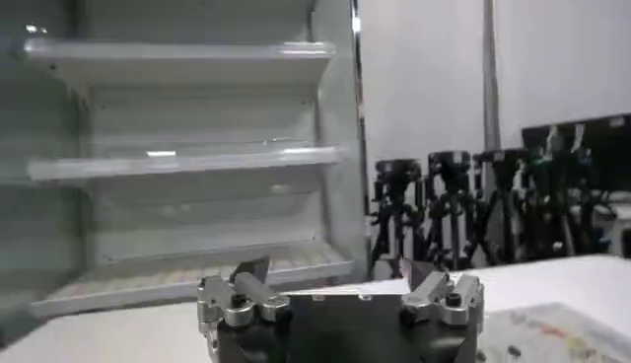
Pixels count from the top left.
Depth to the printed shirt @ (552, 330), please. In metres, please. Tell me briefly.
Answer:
Looks like 0.44m.
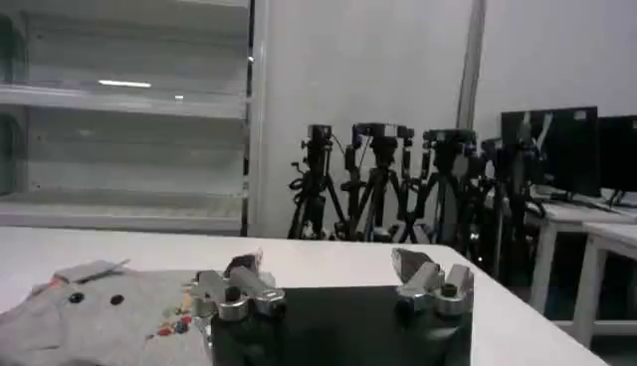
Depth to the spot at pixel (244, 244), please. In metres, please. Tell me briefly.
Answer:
Looks like 0.67m.
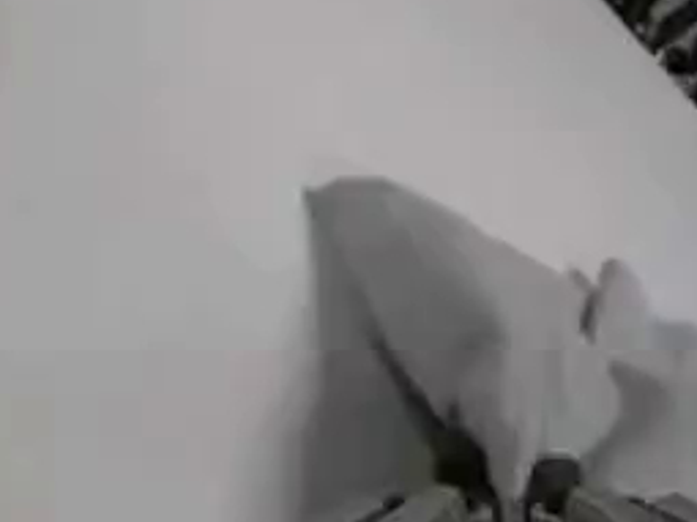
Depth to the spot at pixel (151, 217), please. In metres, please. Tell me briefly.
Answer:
Looks like 0.20m.
